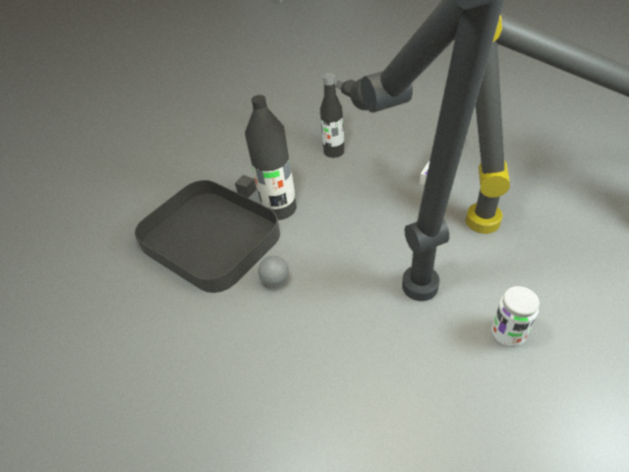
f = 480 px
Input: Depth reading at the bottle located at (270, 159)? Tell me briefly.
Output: About 1039 mm from the camera.
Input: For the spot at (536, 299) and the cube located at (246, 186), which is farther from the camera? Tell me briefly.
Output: The cube located at (246, 186) is deeper.
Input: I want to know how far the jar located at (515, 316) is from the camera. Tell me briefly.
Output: I'd estimate 822 mm.
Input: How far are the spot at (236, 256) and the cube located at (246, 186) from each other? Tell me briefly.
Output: I'd say 208 mm.
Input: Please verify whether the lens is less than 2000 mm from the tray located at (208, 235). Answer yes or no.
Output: Yes
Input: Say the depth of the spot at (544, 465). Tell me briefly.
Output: The spot at (544, 465) sits about 747 mm away.
